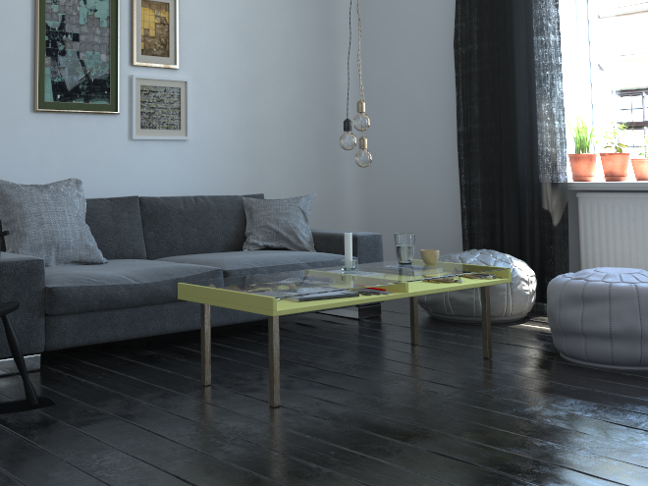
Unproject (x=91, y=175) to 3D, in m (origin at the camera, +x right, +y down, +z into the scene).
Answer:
(-1.40, -0.40, 5.14)

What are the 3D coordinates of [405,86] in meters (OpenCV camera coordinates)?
(0.61, -1.15, 6.39)

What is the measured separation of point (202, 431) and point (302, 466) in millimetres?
468

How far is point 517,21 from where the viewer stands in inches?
216

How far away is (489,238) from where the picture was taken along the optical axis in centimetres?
580

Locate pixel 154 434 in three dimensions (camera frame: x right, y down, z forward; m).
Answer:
(-0.55, 0.61, 2.89)

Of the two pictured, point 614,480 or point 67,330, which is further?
point 67,330

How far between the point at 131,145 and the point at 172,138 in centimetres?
30

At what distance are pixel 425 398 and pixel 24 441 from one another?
4.72ft

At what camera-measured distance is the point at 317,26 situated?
6344mm

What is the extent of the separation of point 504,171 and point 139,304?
8.73 feet

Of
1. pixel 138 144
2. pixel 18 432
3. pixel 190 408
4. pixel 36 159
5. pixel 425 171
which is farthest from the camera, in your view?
pixel 425 171

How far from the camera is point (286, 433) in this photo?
291 centimetres

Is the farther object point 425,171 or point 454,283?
point 425,171

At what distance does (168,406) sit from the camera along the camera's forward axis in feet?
10.6

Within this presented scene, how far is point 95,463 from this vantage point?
8.53 feet

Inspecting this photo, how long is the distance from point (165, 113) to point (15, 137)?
3.39 ft

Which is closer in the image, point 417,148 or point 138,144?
point 138,144

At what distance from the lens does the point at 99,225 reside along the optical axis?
15.5 ft

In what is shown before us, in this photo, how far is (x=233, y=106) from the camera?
230 inches

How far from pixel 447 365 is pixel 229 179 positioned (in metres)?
2.44

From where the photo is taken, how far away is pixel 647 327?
3.81 m

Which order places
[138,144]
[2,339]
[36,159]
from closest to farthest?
[2,339], [36,159], [138,144]
